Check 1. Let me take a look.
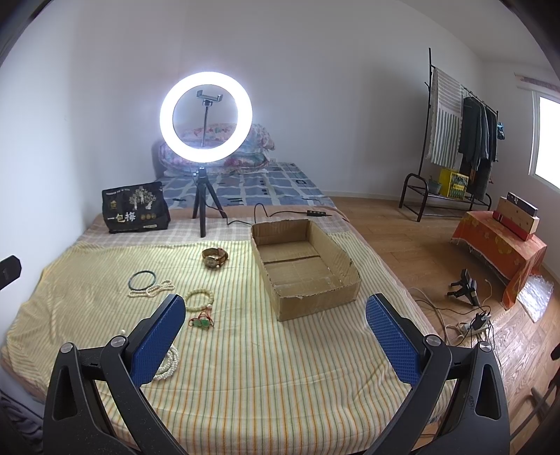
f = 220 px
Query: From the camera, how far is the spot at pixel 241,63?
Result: 1.344m
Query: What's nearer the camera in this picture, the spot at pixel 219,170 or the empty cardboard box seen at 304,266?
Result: the empty cardboard box seen at 304,266
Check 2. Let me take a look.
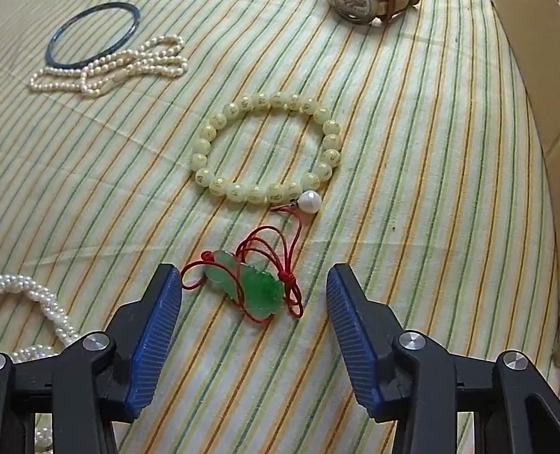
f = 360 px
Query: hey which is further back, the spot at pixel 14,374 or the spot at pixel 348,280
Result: the spot at pixel 348,280
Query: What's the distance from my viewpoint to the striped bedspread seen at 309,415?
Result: 0.113m
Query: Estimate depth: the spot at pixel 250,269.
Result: 0.129m
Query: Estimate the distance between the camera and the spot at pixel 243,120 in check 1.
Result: 0.508m
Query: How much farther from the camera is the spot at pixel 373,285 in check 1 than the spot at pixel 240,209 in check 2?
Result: 0.297m
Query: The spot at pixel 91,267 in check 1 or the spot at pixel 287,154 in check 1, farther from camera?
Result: the spot at pixel 287,154 in check 1
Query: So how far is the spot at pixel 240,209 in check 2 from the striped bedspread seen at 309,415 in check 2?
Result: 0.082m
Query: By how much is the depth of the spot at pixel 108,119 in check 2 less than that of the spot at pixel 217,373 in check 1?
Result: 0.097m
